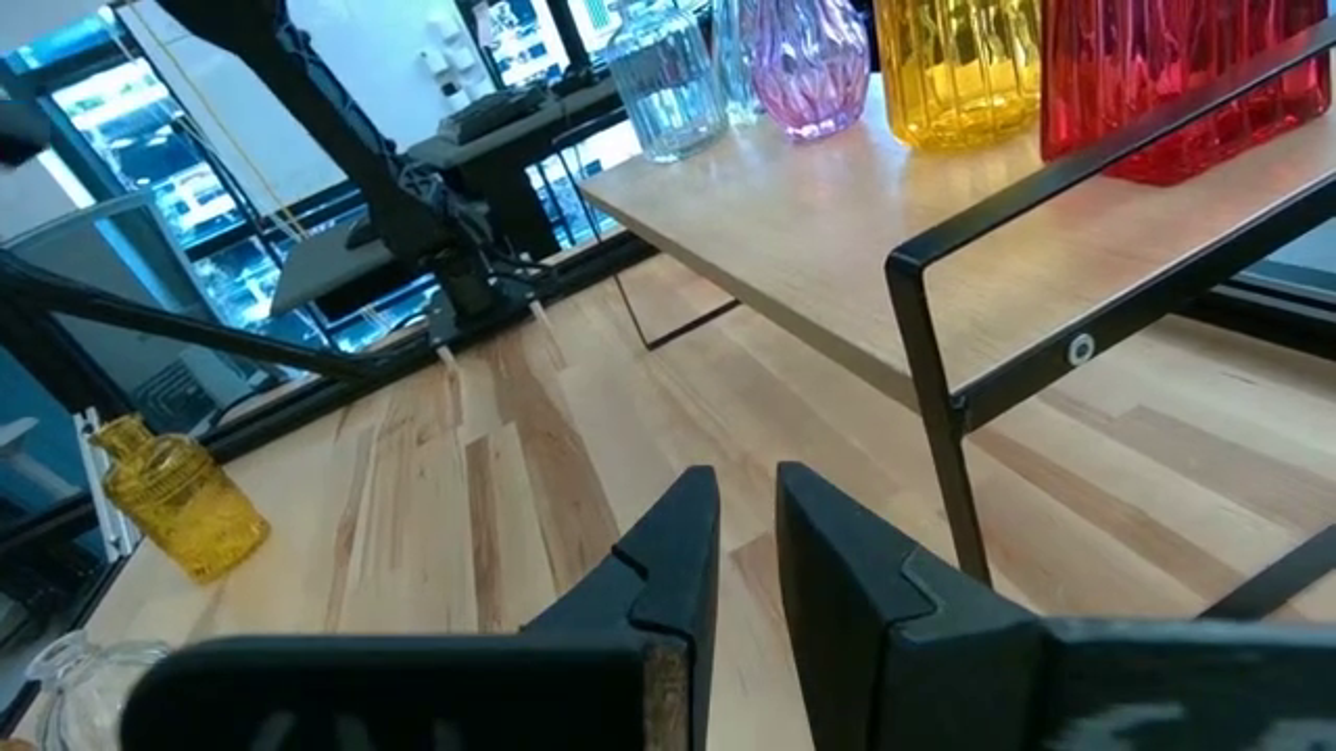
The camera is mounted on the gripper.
Say which is nearer to the lens: the yellow bottle at (170,487) or the ribbed purple vase at (808,59). Answer: Closer: the ribbed purple vase
The red vase at (1134,51) — depth, in cm? Answer: That's 18.7 cm.
dist the ribbed purple vase at (808,59) to the red vase at (1134,51), in cm? Answer: It comes to 18.1 cm.
Need to know how long the yellow bottle at (170,487) is before moving on. Report lengths in cm. Answer: Estimated 13.0 cm.
